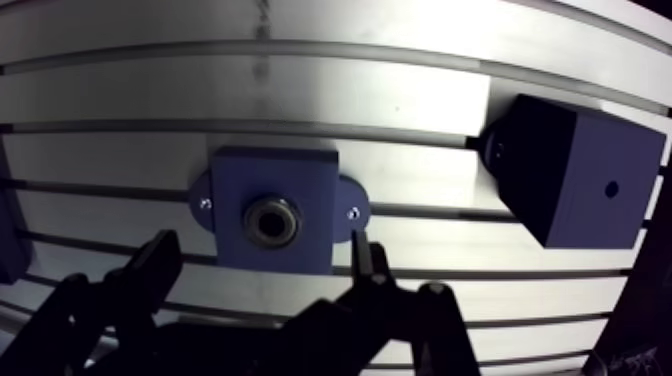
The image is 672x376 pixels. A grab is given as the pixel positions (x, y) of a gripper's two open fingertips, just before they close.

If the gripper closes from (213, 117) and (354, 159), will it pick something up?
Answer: No

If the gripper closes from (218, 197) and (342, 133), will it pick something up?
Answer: No

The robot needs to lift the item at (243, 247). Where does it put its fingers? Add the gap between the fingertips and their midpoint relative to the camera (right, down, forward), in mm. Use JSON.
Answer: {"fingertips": [[209, 201], [347, 210]], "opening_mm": 90, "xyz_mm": [-35, 5, 243]}

